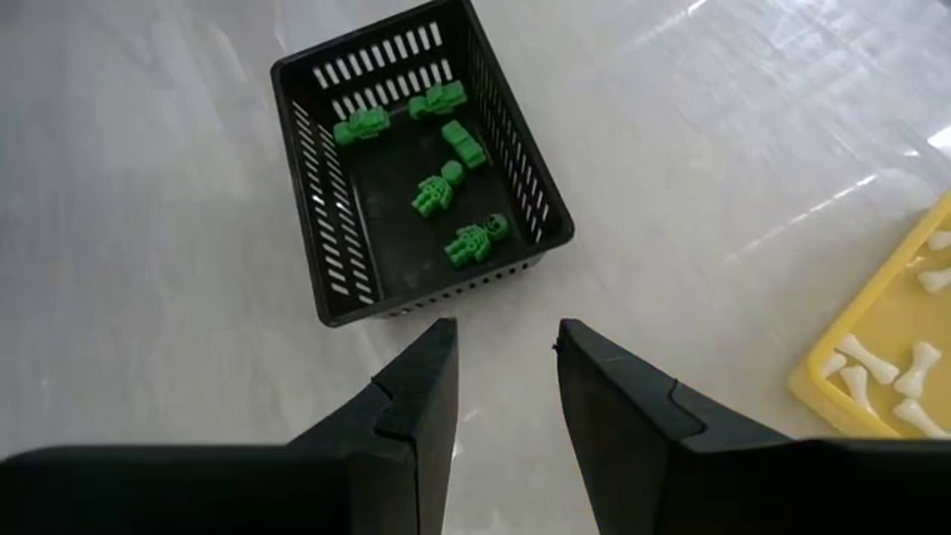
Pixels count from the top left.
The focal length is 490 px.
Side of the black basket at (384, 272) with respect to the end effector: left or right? left
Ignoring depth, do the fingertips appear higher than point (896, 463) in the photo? yes
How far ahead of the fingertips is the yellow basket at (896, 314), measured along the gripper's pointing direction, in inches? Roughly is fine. about 4 in
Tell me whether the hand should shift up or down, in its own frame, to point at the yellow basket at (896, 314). down
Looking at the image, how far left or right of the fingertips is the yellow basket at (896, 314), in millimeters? right: 177 mm
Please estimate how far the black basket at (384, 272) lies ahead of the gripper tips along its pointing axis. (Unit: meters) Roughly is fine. about 0.15 m
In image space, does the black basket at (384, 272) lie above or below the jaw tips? above
